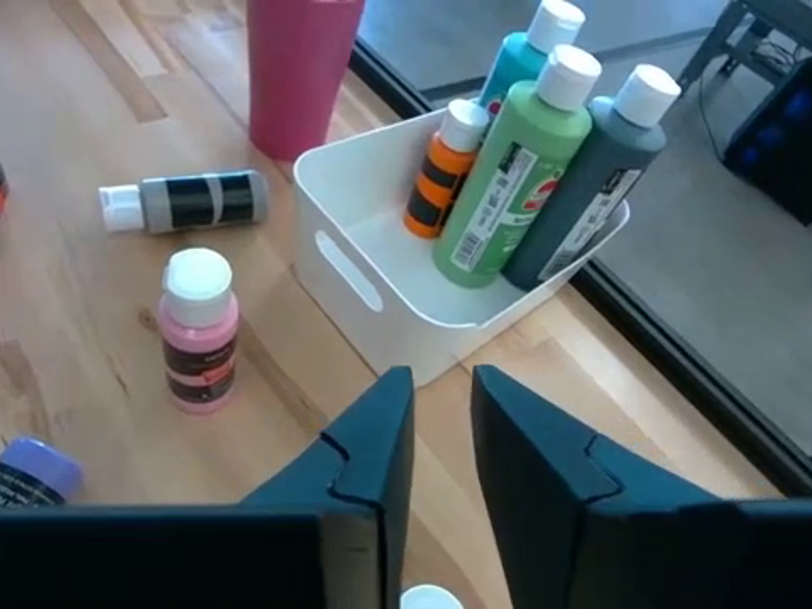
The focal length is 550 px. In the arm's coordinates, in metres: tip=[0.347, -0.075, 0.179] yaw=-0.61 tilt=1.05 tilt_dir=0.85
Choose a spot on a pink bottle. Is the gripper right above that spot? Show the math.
Pink bottle: pixel (198, 307)
Where the gripper would land: (338, 593)
Offset right in the image ≈ -0.074 m
Offset up in the image ≈ 0.081 m
Image right, in the arm's axes = (cos(yaw), sin(yaw)) = (cos(-0.61), sin(-0.61)) = (0.820, -0.573)
Image up, in the arm's axes = (-sin(yaw), cos(yaw)) = (0.573, 0.820)
Move = offset right × image right + offset up × image up = -0.074 × (0.820, -0.573) + 0.081 × (0.573, 0.820) = (-0.014, 0.109) m
Target = tip + move = (0.347, -0.075) + (-0.014, 0.109) = (0.333, 0.034) m
Length of the move = √((-0.014)² + 0.109²) = 0.110 m
Lined up (within 0.02 m)? 0.110 ≥ 0.02, so no
